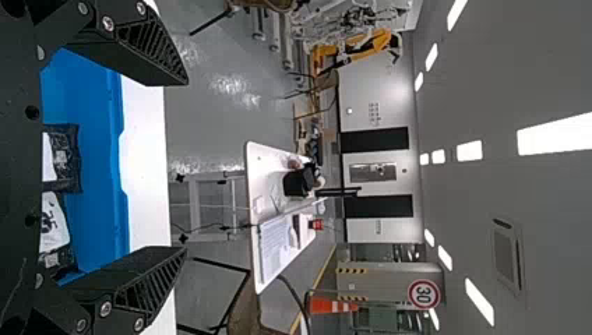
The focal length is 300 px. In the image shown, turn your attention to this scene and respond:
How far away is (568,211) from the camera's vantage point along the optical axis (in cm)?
258.5

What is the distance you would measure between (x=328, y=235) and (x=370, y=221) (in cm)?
231.0

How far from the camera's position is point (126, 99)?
51.5 cm

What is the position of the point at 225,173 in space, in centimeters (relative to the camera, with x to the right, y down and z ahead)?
(-30.4, 3.2, 130.0)

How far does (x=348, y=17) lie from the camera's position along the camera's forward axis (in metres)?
3.774

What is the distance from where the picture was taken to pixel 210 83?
2329mm

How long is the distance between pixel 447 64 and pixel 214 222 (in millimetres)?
5729

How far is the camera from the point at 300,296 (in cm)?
470.4

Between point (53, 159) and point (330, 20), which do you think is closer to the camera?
point (53, 159)

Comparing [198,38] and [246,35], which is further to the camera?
[246,35]

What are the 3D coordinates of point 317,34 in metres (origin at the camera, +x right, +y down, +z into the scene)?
(0.373, -2.321, 5.279)

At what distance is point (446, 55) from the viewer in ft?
19.612

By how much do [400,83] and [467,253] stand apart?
5031 mm

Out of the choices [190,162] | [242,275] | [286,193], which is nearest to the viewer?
[286,193]

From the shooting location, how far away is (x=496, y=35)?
3796 millimetres

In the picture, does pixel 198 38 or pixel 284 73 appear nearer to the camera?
pixel 198 38

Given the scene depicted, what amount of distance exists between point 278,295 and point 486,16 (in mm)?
4589

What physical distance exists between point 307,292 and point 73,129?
16.669ft

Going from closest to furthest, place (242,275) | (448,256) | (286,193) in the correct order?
(286,193), (242,275), (448,256)

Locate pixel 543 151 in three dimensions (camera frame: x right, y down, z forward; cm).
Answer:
(226.6, -13.7, 273.9)

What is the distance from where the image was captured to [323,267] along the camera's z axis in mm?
6690

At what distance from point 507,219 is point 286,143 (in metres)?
3.003

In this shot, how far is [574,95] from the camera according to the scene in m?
2.451
